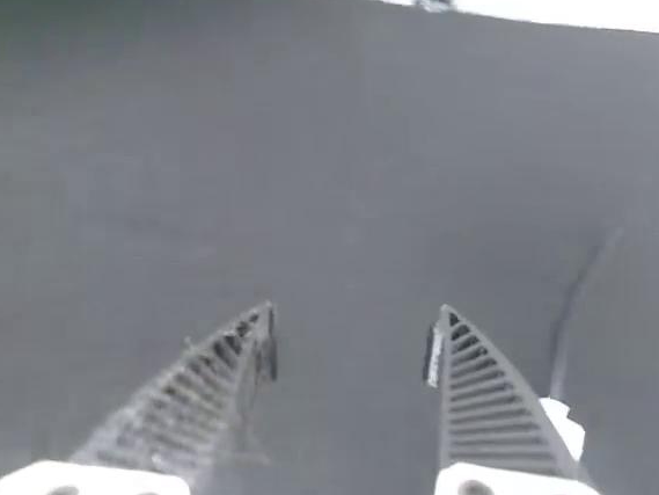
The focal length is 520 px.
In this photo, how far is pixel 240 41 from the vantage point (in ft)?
1.13

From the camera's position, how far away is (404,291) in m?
0.30

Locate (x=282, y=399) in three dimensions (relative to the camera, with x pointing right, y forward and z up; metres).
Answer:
(-0.025, 0.280, -0.080)

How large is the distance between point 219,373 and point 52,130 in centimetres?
24.6

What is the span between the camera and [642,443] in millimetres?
307

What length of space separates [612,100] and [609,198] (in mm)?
74

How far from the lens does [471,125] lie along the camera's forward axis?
339 mm

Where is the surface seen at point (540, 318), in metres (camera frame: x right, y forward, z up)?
(0.124, 0.314, -0.042)

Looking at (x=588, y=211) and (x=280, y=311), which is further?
(x=588, y=211)

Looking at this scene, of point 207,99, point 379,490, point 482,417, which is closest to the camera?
point 482,417

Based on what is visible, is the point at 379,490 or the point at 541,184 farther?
the point at 541,184

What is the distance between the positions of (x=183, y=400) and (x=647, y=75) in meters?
0.41

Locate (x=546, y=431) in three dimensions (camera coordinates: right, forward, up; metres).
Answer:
(0.036, 0.088, -0.030)

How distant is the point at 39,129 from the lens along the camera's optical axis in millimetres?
287

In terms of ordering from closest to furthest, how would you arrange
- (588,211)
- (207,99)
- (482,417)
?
(482,417), (207,99), (588,211)

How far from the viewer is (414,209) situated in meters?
0.32

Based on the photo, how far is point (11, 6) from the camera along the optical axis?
33.6 centimetres

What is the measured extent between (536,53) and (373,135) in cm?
14.7

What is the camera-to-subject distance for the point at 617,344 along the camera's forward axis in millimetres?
318

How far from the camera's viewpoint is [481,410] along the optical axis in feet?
0.30

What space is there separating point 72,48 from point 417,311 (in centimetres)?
26.3

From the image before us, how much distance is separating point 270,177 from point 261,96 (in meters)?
0.05

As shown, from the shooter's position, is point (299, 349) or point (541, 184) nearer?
point (299, 349)
